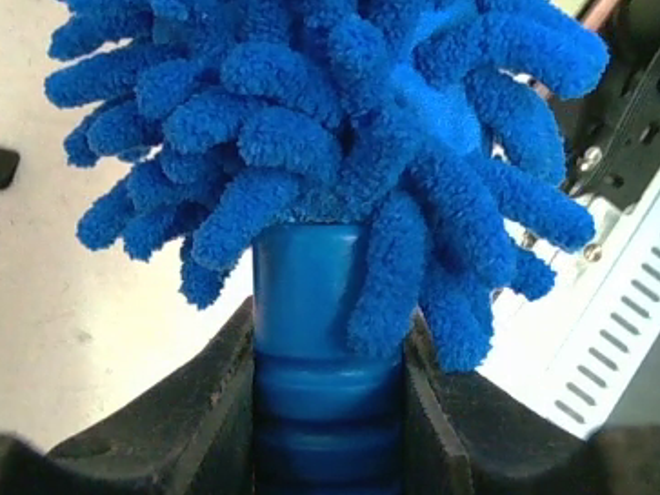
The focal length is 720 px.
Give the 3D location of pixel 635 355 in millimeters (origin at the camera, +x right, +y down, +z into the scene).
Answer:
(160, 56, 372)

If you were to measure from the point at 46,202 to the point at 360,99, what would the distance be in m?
0.302

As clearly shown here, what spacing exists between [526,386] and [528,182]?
0.907 ft

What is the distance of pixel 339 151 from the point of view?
0.102m

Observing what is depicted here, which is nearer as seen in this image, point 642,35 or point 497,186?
point 497,186

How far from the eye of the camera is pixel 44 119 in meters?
0.369

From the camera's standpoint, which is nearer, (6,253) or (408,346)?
(408,346)

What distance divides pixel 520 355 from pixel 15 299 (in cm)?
25.5

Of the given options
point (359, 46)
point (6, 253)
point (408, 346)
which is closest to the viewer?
point (359, 46)

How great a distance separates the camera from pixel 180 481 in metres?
0.060

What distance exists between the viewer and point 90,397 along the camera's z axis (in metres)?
0.347

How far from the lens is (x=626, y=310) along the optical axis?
376mm

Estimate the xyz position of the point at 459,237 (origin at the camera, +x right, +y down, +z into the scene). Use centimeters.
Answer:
(1.8, -0.1, 10.2)

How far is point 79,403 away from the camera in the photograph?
0.346 m

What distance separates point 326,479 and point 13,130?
321mm

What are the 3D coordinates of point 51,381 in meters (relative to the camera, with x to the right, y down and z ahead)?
(-0.134, 0.065, 0.347)

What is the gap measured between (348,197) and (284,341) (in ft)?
0.079

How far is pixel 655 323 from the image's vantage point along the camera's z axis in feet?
1.233

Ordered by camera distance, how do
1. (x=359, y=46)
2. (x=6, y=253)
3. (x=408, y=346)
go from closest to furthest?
(x=359, y=46) < (x=408, y=346) < (x=6, y=253)

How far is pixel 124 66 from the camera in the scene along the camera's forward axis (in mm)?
112

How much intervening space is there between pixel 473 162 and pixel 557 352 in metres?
0.287

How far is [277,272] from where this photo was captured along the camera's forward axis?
0.108m
